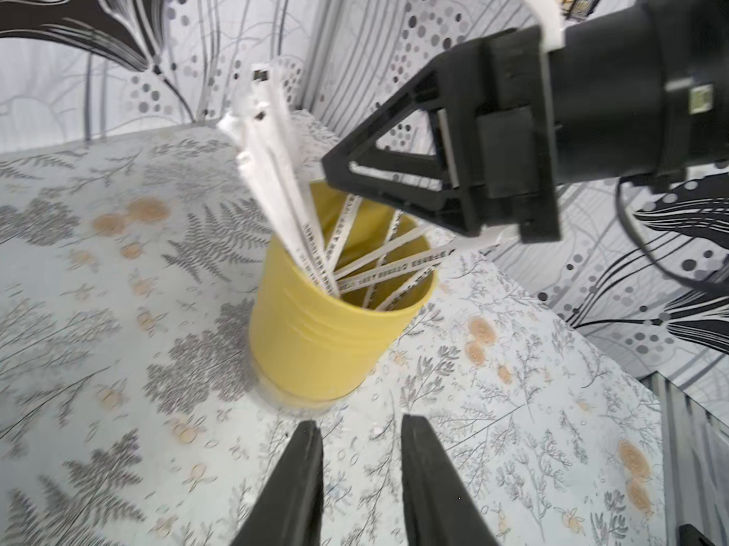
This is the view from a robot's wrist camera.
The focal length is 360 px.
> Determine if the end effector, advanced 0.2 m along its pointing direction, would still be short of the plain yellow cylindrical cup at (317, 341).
No
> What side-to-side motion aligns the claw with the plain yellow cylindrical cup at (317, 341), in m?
0.025 left
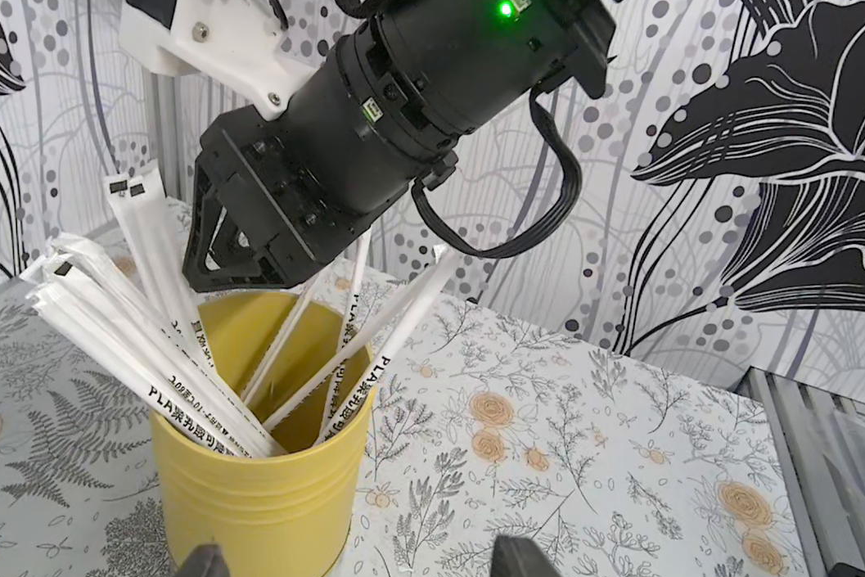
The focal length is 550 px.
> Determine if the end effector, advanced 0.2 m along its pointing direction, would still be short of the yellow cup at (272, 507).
No
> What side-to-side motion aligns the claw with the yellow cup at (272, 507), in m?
0.037 left
